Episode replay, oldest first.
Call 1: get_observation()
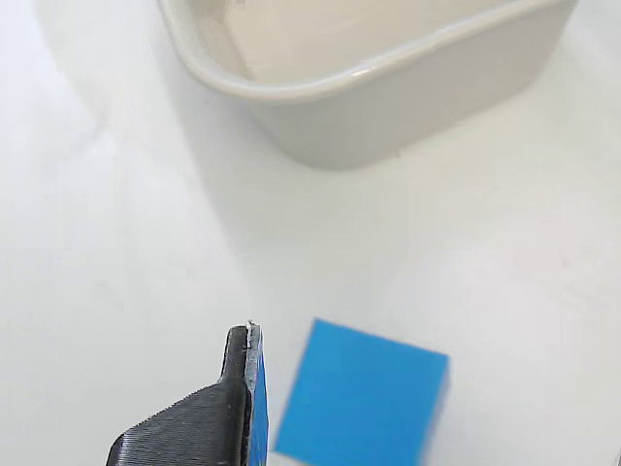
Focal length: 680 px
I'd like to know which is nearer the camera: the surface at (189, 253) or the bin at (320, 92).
Between the surface at (189, 253) and the bin at (320, 92), the lens is nearest to the bin at (320, 92).
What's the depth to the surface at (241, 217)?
The distance from the camera to the surface at (241, 217) comes out to 31.7 centimeters.
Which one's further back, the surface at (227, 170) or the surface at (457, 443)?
Comparing how far the surface at (227, 170) and the surface at (457, 443) are from the camera, the farther is the surface at (227, 170).
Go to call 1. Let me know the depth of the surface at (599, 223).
The depth at the surface at (599, 223) is 29.1 centimeters.
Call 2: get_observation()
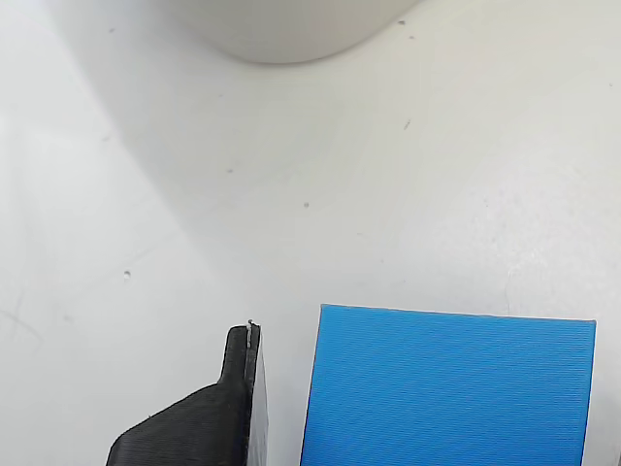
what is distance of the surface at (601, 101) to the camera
The surface at (601, 101) is at a depth of 16.4 centimeters.
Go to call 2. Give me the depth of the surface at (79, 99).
The z-distance from the camera to the surface at (79, 99) is 20.4 centimeters.
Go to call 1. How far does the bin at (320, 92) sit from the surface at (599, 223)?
The 3D distance between the surface at (599, 223) and the bin at (320, 92) comes to 15.0 centimeters.
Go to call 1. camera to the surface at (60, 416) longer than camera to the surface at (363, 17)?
No.
